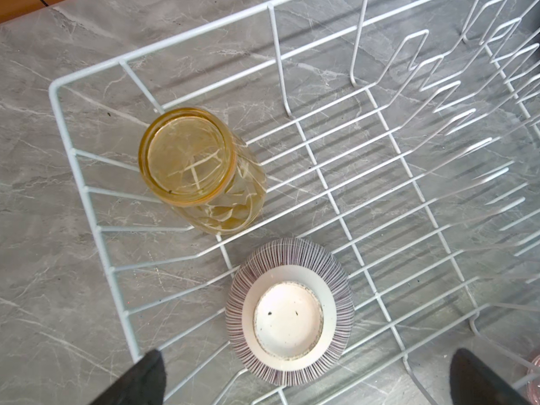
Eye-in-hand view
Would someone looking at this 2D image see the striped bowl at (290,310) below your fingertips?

No

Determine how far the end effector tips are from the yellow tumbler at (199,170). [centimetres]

14

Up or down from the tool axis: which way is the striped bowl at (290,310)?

down

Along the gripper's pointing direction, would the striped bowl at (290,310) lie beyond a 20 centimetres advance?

No

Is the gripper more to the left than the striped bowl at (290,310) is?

No

